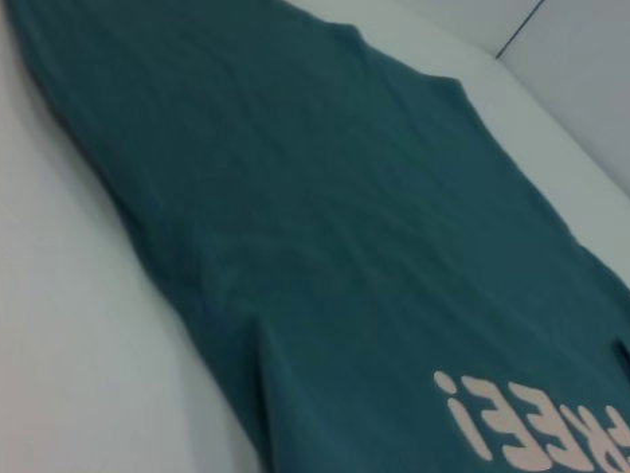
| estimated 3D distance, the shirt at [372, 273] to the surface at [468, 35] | 88.1 cm. |
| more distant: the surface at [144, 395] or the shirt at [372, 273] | The shirt at [372, 273]. |
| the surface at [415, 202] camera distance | 56.6 cm. |
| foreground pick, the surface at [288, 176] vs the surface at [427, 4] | The surface at [288, 176]. |
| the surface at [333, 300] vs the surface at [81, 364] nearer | The surface at [81, 364]. |
